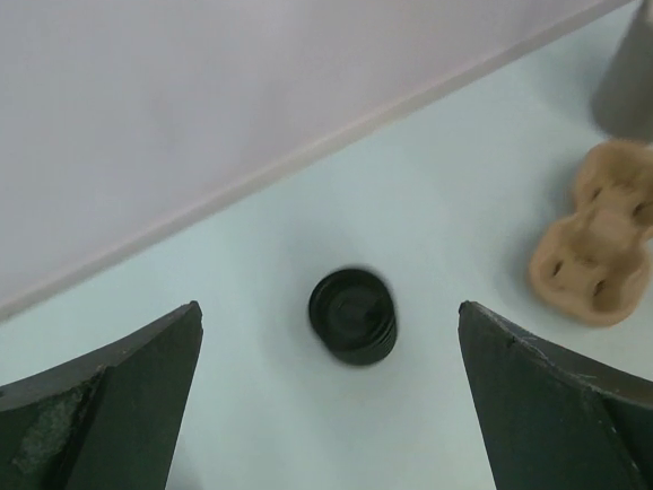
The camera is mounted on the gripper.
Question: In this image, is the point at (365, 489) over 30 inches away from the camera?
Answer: nope

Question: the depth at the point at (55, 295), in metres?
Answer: 0.627 metres

